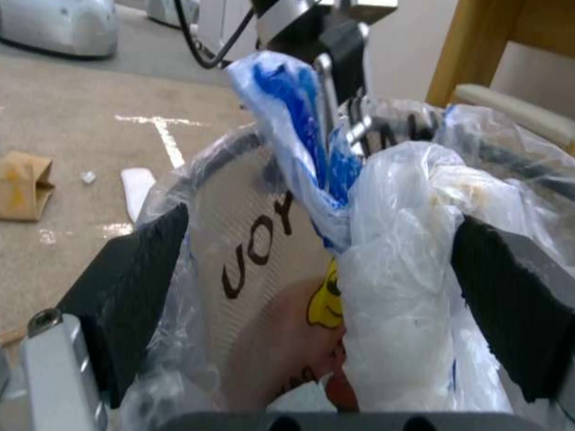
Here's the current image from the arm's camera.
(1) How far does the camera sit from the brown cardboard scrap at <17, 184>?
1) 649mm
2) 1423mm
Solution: 1
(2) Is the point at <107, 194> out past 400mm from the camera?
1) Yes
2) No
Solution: 1
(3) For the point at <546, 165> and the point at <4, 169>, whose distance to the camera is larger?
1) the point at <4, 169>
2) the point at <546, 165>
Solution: 1
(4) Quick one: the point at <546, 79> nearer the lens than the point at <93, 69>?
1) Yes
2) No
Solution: 1
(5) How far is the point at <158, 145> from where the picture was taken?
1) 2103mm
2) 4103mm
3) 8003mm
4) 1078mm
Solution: 4
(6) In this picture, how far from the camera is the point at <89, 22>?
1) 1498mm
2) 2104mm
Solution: 1
